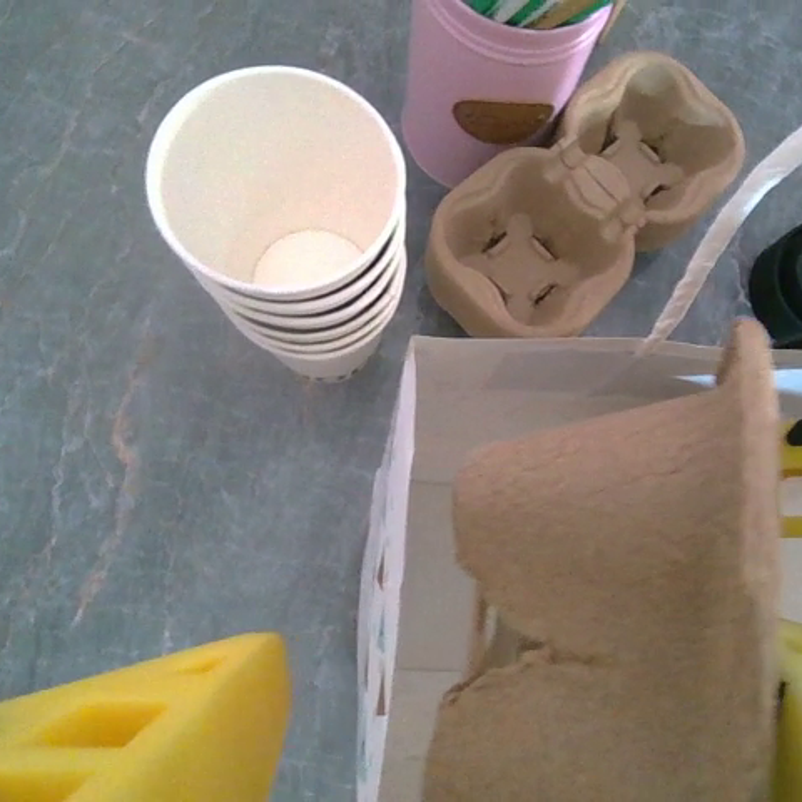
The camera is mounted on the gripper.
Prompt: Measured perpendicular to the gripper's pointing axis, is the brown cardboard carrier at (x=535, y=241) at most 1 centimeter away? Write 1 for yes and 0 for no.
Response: 0

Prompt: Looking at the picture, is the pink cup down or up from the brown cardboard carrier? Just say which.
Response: up

